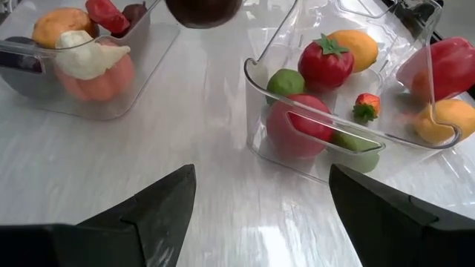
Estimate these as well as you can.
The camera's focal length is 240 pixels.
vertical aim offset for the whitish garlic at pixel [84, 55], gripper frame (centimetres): up 4.7
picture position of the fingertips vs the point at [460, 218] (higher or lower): higher
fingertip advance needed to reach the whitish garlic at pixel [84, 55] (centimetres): 12.3
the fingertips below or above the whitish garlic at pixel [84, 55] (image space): below
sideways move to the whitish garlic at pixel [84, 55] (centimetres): left 14.6
